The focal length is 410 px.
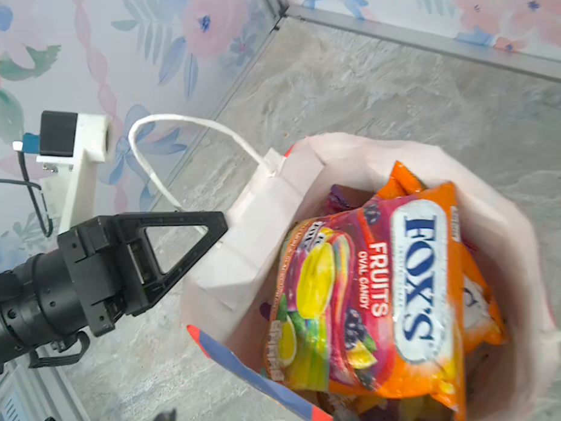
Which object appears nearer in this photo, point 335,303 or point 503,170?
point 335,303

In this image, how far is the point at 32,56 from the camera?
53.5cm

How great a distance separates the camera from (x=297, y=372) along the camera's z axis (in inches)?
11.02

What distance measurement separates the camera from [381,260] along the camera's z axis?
0.881ft

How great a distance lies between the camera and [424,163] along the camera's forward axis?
0.966 ft

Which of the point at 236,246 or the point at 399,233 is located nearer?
the point at 399,233

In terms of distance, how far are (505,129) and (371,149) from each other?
29.6cm

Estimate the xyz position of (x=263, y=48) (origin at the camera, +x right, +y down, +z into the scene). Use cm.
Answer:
(-3.6, -28.5, 75.8)

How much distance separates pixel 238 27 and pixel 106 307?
2.167 feet

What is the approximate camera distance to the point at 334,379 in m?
0.262

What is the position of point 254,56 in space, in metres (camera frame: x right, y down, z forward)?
(-0.053, -0.272, 0.759)

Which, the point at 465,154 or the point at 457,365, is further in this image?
the point at 465,154

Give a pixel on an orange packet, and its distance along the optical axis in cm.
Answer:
(480,305), 27.8 cm

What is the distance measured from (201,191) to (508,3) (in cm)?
49.3

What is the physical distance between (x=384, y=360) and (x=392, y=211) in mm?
90

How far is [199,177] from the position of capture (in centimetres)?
69.5

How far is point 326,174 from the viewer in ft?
1.105

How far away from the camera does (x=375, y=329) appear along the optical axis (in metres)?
0.256
